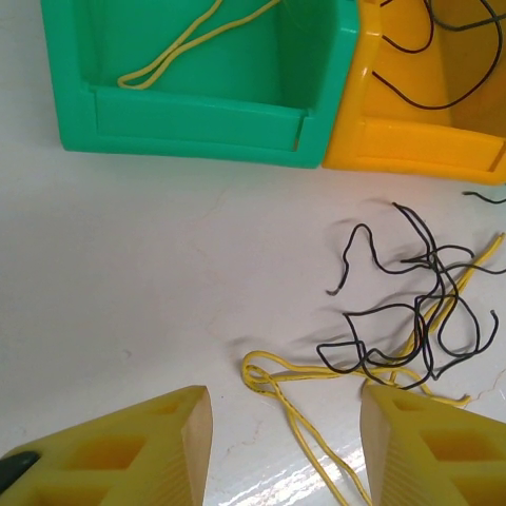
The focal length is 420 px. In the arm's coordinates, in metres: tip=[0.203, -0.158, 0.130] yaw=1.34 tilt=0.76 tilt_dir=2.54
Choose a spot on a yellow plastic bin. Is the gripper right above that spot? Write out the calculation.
Yellow plastic bin: at (479, 139)
Spot straight below the gripper: (206, 381)
Gap right in the image ≈ 0.135 m
Gap up in the image ≈ 0.125 m
Image right, in the arm's axes = (cos(yaw), sin(yaw)) = (cos(1.34), sin(1.34)) = (0.229, 0.973)
Image up, in the arm's axes = (-sin(yaw), cos(yaw)) = (-0.973, 0.229)
Move = gap right × image right + gap up × image up = 0.135 × (0.229, 0.973) + 0.125 × (-0.973, 0.229) = (-0.091, 0.160) m
Target = tip + move = (0.203, -0.158) + (-0.091, 0.160) = (0.112, 0.002) m
Length of the move = √((-0.091)² + 0.160²) = 0.184 m
Lined up (within 0.02 m)? 0.184 ≥ 0.02, so no
